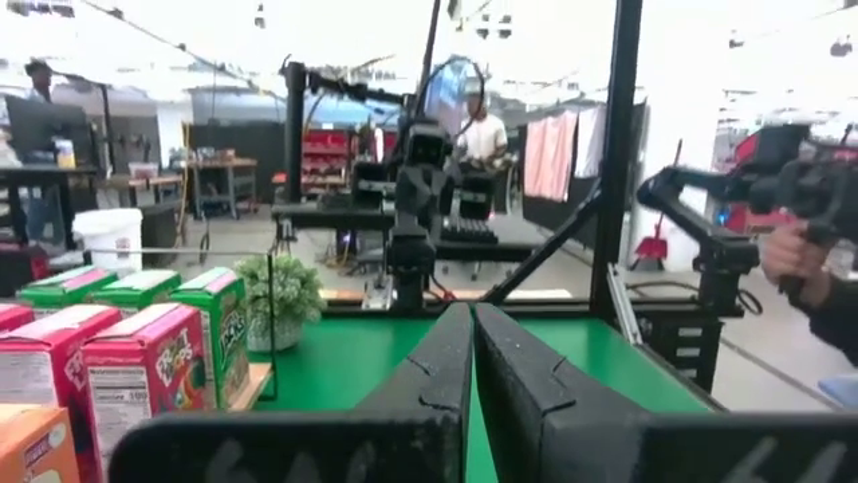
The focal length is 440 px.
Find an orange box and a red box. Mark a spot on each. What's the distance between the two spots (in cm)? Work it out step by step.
Orange box: pixel (36, 444), depth ~ 18.7 cm
Red box: pixel (144, 362), depth ~ 27.1 cm
Gap across the image ~ 1.6 cm
Depth gap = 27.1 - 18.7 = 8.4 cm
Straight-line distance = sqrt(gap across the image**2 + depth gap**2) = sqrt(1.6**2 + 8.4**2) = 8.6 cm
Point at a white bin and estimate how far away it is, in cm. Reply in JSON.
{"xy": [105, 228], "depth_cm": 330.4}
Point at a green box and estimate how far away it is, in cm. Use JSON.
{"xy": [212, 293], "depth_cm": 37.9}
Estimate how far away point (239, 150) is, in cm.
528.4
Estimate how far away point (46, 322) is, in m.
0.294
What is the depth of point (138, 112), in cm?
470.3
